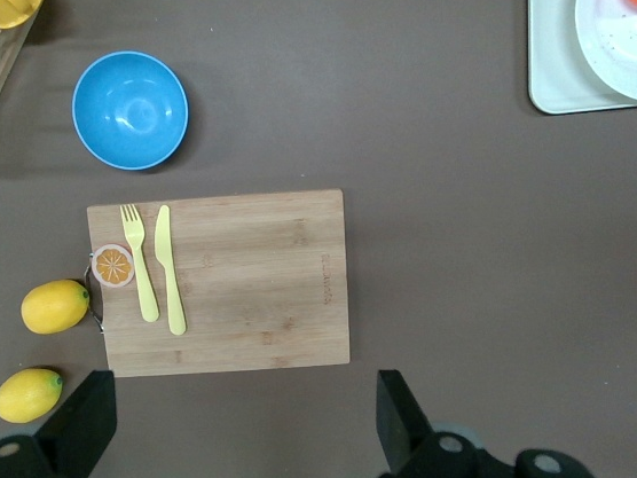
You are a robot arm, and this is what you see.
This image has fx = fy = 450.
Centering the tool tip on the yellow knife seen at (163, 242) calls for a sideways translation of 13.5 centimeters left.
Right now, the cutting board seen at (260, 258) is 41.7 centimeters from the gripper tips.
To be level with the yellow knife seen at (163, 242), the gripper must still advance 40.9 centimeters.
